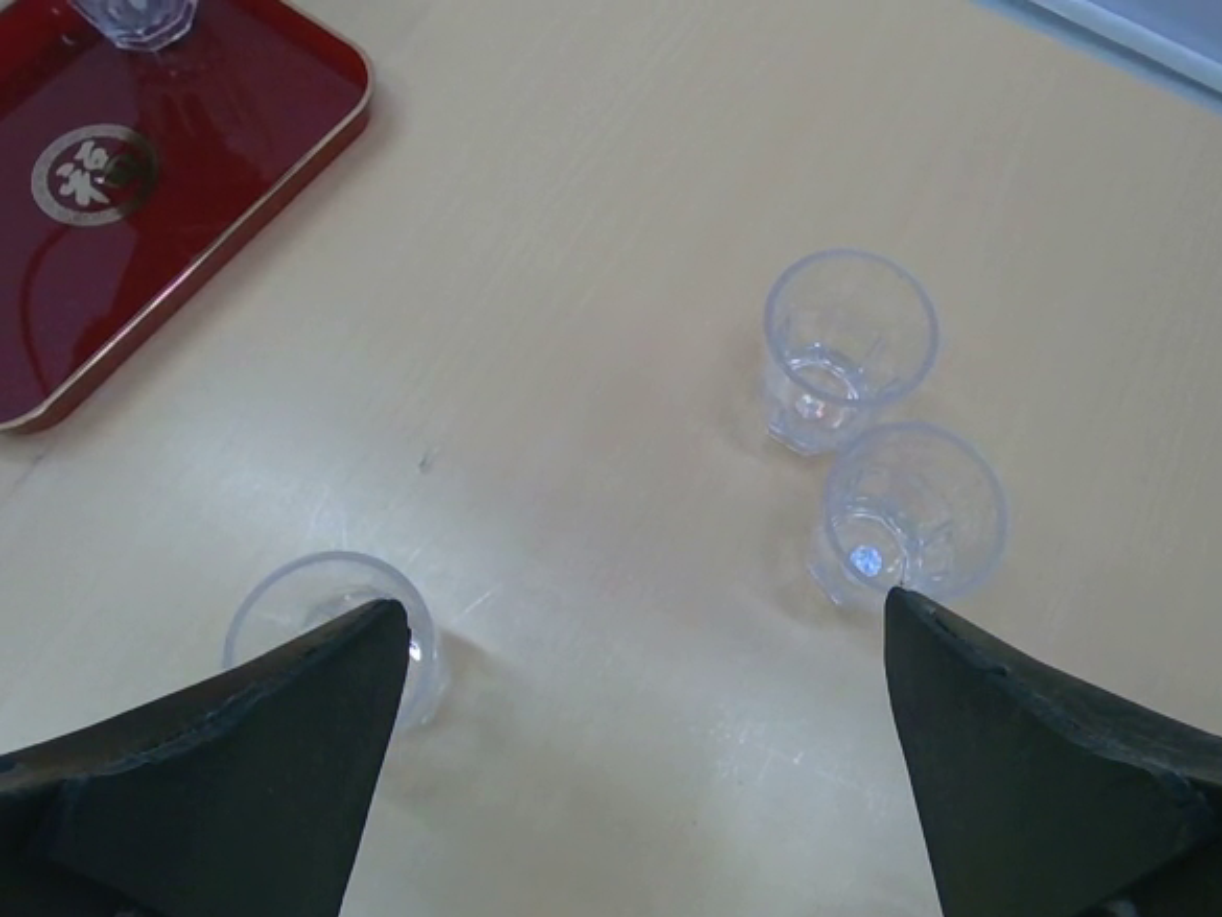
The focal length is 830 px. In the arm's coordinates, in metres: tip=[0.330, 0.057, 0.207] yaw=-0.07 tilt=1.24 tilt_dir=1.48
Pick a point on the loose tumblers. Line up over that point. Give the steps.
Loose tumblers: pixel (844, 343)
Going straight down, the gripper lands at: (629, 727)
Gap right in the picture: about 0.095 m
Gap up in the picture: about 0.167 m
Picture right, in the arm's axes = (cos(yaw), sin(yaw)) = (cos(-0.07), sin(-0.07)) = (0.998, -0.070)
Picture up, in the arm's axes = (-sin(yaw), cos(yaw)) = (0.070, 0.998)
Move = gap right * picture right + gap up * picture up = 0.095 * (0.998, -0.070) + 0.167 * (0.070, 0.998) = (0.107, 0.160) m
Goal = tip + move = (0.330, 0.057) + (0.107, 0.160) = (0.437, 0.217) m
Distance to move = sqrt(0.107^2 + 0.160^2) = 0.192 m
Lined up before the move (within 0.02 m)? 0.192 >= 0.02, so no
